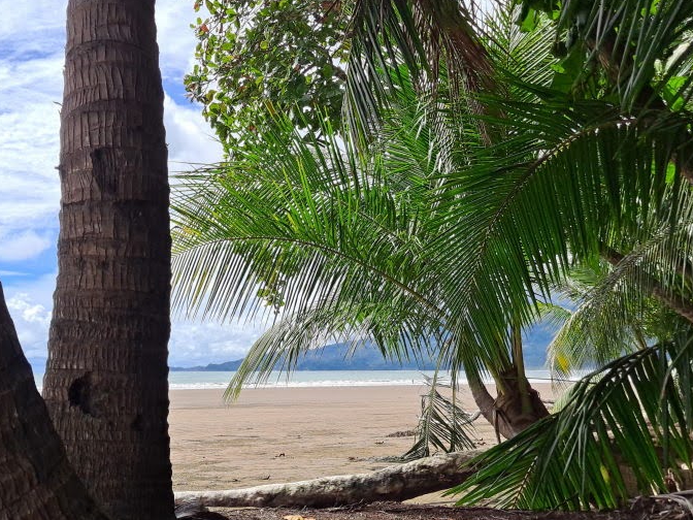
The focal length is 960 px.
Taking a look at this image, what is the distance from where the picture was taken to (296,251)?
7.46 metres

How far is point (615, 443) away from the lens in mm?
4785

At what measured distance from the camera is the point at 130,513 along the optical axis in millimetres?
3091

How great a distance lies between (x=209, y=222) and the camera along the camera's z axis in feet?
24.3

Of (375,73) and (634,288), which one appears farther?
(634,288)

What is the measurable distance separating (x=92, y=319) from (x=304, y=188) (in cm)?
412

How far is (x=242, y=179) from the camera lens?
24.1 feet

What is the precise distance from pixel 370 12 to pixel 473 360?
2451 millimetres

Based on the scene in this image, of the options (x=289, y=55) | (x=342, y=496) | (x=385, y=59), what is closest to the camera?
(x=385, y=59)

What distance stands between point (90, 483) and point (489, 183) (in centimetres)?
287

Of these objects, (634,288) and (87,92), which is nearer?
(87,92)

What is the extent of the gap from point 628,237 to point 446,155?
157cm

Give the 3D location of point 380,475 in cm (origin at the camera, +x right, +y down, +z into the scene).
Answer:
(23, 149, 664)

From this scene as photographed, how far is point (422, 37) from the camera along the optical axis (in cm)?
500

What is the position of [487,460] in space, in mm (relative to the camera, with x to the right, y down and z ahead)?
(785, 1126, 5416)

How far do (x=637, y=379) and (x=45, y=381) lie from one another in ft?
9.52

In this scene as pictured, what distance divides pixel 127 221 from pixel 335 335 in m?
5.15

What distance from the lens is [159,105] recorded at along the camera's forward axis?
3.33 m

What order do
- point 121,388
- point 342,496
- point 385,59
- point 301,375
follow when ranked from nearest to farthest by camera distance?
point 121,388, point 385,59, point 342,496, point 301,375

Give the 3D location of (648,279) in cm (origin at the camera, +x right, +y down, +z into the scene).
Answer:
(279, 19, 919)

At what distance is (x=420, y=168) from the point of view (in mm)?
7593

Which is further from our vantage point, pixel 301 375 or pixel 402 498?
pixel 301 375

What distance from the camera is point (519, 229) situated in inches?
207
